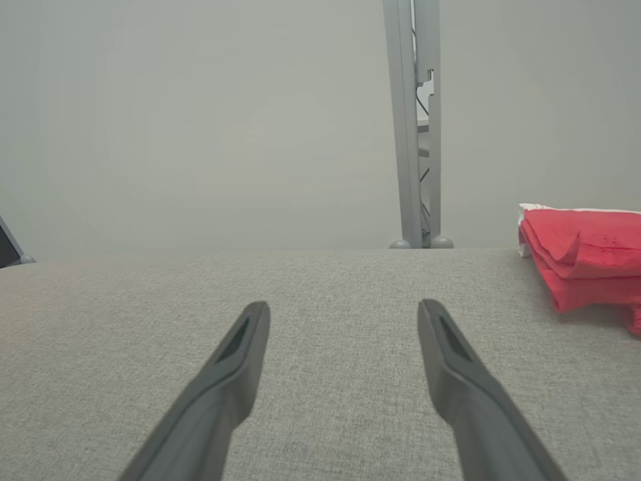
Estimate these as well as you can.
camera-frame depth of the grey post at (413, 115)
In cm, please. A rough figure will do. 57
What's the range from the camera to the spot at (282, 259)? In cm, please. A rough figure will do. 38
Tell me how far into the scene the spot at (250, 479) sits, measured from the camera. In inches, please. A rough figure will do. 6
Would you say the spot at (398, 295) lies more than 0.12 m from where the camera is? Yes.
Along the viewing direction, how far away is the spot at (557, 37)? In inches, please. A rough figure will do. 19
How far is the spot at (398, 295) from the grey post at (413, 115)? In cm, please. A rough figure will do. 39
